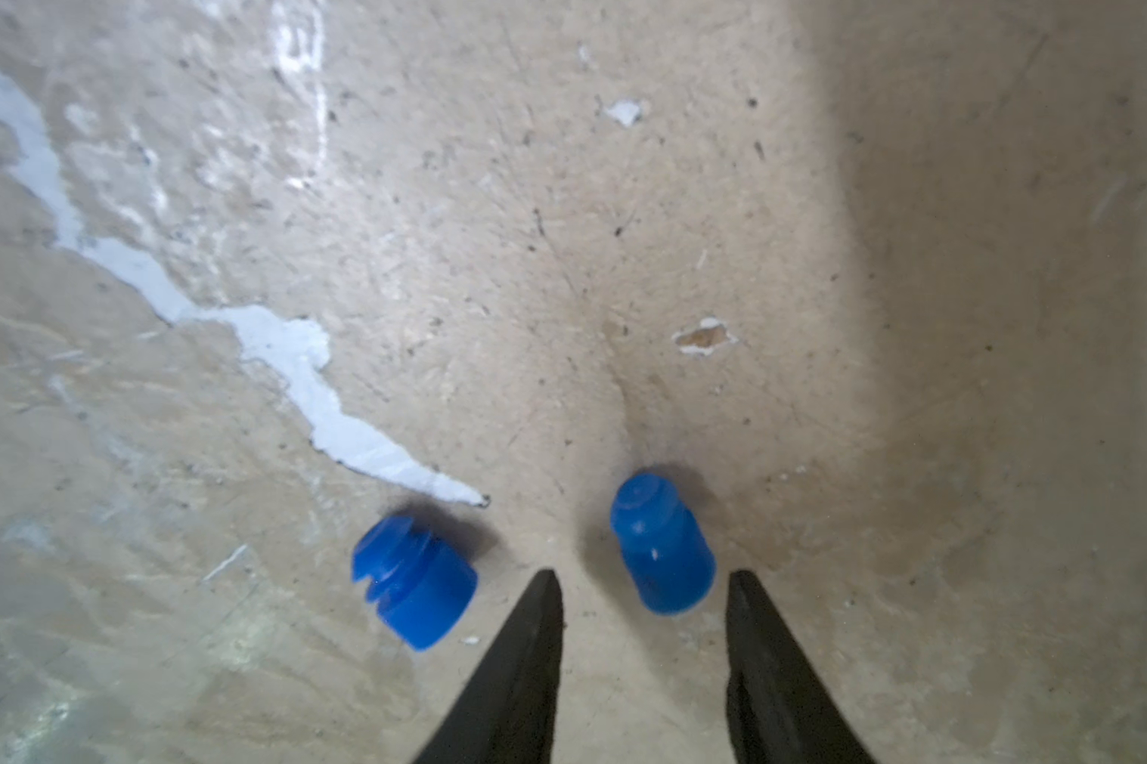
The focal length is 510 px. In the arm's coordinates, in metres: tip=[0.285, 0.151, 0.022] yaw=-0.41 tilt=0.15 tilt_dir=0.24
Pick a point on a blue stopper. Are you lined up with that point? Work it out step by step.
Blue stopper: pixel (668, 556)
Going straight down, the gripper lands at: (646, 601)
Error right in the image ≈ 0.005 m
Error up in the image ≈ 0.010 m
Image right, in the arm's axes = (cos(yaw), sin(yaw)) = (cos(-0.41), sin(-0.41)) = (0.917, -0.399)
Image up, in the arm's axes = (-sin(yaw), cos(yaw)) = (0.399, 0.917)
Move = error right × image right + error up × image up = 0.005 × (0.917, -0.399) + 0.010 × (0.399, 0.917) = (0.009, 0.007) m
New position = tip + move = (0.285, 0.151) + (0.009, 0.007) = (0.294, 0.158) m
Length of the move = √(0.009² + 0.007²) = 0.011 m
Lined up (within 0.02 m)? 0.011 < 0.02, so yes
